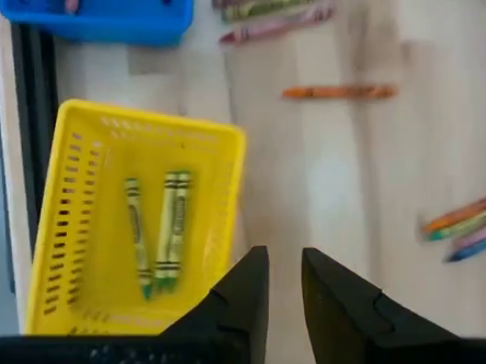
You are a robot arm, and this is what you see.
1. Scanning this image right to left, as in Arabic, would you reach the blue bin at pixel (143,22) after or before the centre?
after
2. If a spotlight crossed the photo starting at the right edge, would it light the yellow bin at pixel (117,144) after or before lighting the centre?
after
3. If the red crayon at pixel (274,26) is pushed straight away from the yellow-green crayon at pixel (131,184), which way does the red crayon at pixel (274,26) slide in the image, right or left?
right
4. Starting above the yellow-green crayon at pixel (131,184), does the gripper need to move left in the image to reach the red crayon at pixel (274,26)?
no
